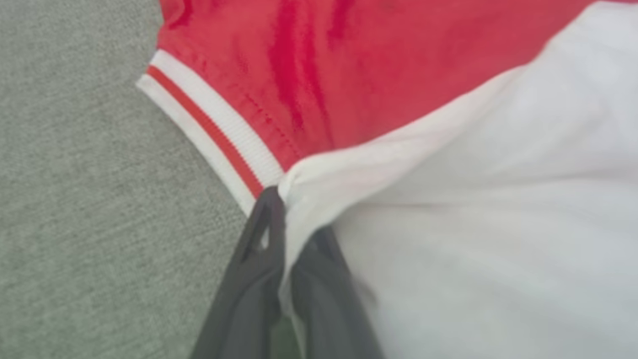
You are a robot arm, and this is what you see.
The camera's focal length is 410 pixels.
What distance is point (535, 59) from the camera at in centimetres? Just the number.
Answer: 11.7
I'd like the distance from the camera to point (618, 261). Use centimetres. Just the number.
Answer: 9.4
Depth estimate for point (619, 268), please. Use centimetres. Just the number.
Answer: 9.4
